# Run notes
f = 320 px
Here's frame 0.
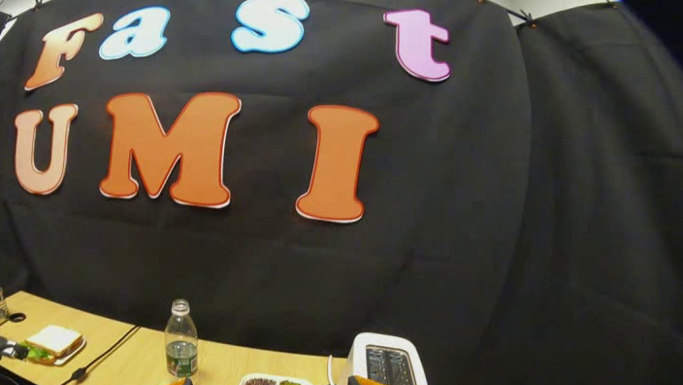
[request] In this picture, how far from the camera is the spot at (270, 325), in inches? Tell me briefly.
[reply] About 27.8 in.
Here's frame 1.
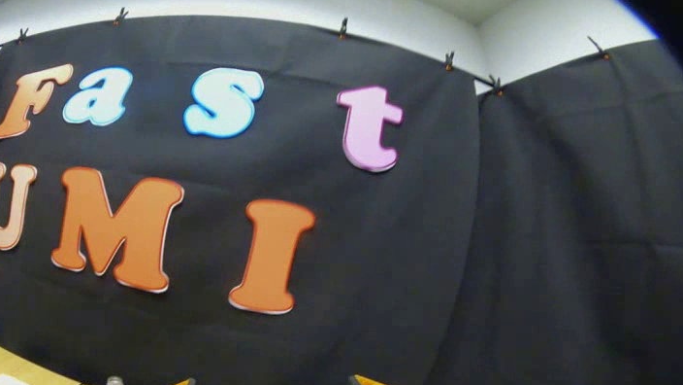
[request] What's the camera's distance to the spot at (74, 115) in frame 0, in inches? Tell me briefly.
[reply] Roughly 23.2 in.
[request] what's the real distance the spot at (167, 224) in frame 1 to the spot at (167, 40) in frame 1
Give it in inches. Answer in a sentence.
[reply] I'd say 24.1 in.
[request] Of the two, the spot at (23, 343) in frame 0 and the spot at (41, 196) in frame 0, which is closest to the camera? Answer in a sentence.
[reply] The spot at (23, 343) in frame 0 is closer.
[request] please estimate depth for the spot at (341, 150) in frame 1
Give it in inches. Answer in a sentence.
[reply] I'd say 29.2 in.
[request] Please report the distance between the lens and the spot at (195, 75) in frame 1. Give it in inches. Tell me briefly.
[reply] 27.2 in or so.
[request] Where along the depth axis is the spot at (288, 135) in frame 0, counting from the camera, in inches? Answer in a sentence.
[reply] It's roughly 27.6 in from the lens.
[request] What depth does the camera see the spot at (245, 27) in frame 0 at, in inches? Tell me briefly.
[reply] Roughly 27.0 in.
